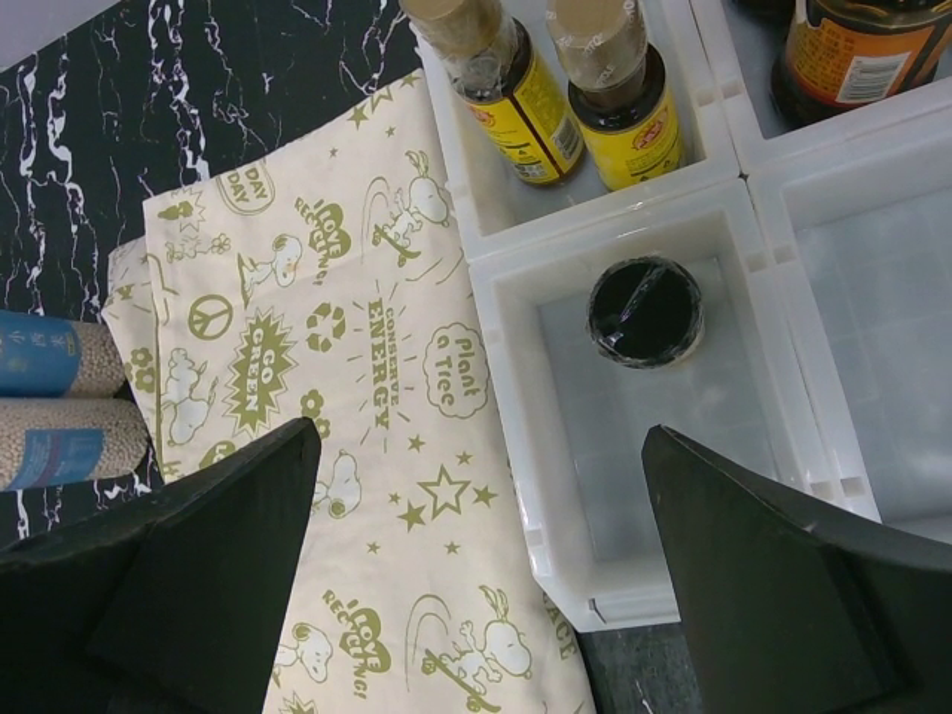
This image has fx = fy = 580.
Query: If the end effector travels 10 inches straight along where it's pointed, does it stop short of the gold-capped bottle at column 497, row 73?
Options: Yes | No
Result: No
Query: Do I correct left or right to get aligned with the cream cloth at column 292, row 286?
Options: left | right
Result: left
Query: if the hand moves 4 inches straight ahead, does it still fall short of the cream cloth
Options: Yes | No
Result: Yes
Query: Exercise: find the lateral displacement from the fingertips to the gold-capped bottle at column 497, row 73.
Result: Right 0.3 inches
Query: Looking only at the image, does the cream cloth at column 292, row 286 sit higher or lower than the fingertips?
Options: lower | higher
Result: higher
